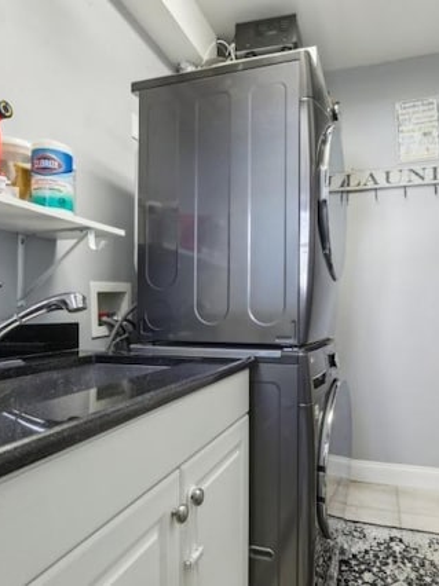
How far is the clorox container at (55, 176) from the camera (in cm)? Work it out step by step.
Opposite edges: (51, 140), (51, 208)
Real size ≈ 19.0 cm
Apparent size = 208 - 140 = 68 px
Focal length ≈ 410 px
Distance = focal length · real size / apparent size = 410 · 19.0 / 68 = 114.6 cm
